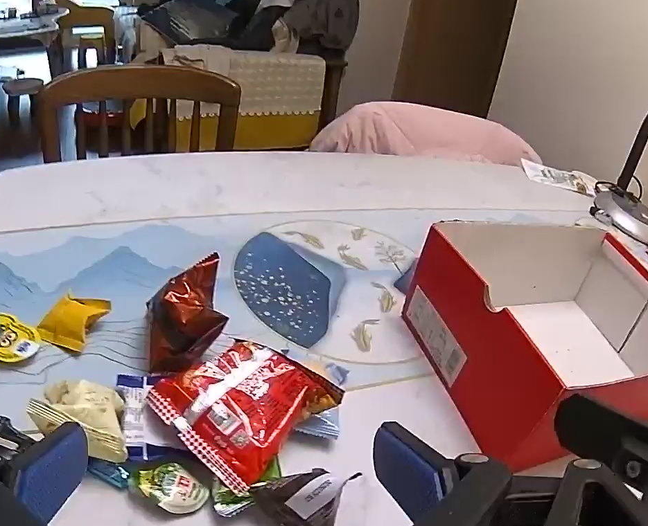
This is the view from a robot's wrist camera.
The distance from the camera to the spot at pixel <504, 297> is 22.6 inches.
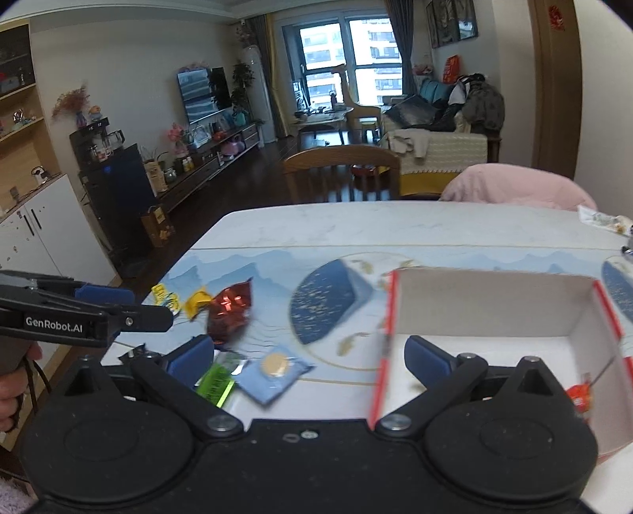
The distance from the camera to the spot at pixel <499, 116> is 59.7 inches.
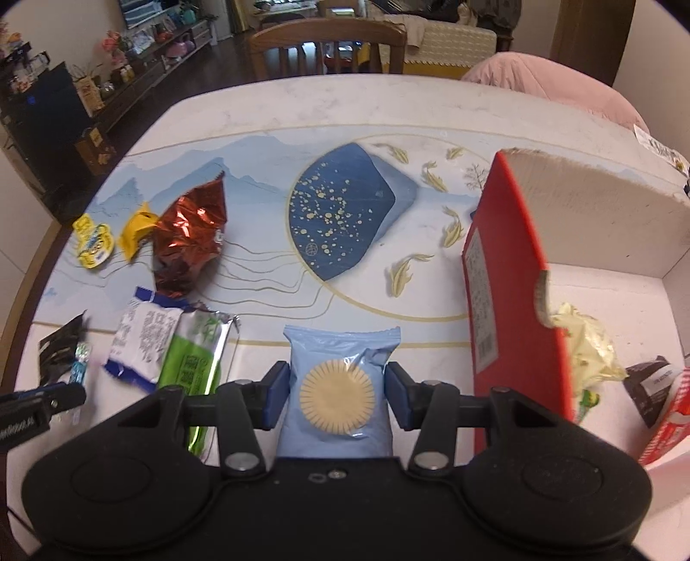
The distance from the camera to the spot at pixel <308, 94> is 16.8 inches.
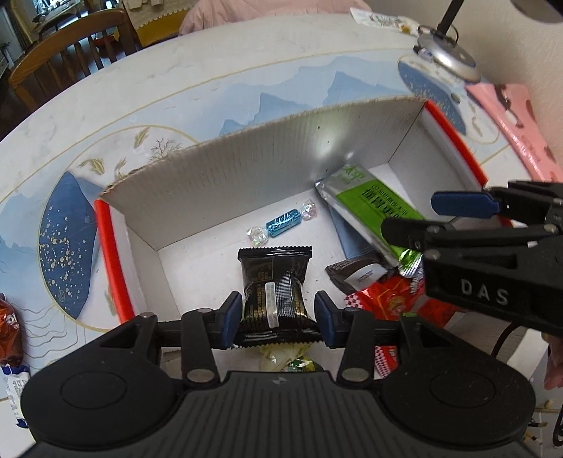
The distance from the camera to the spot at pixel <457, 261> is 3.2 inches.
